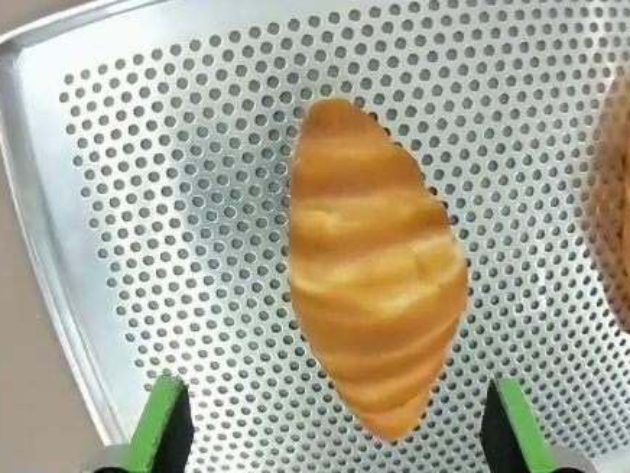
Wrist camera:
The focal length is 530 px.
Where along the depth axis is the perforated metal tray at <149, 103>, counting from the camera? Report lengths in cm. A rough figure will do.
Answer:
20
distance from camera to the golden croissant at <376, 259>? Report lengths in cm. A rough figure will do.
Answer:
18
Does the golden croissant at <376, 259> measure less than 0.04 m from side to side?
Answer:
no
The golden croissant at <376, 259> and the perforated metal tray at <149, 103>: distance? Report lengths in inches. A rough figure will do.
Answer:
4
